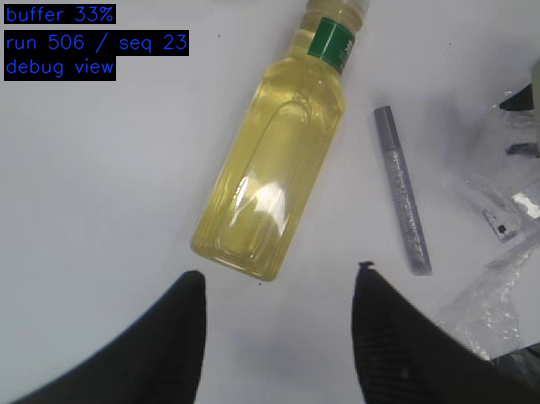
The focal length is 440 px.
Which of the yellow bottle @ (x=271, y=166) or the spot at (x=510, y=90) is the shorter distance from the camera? yellow bottle @ (x=271, y=166)
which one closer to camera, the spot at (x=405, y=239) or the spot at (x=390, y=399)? spot at (x=390, y=399)
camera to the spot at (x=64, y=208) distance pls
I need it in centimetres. 31.1
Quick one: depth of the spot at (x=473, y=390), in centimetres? 6.8
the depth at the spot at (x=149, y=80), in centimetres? 32.0
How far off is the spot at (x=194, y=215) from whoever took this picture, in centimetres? 32.0
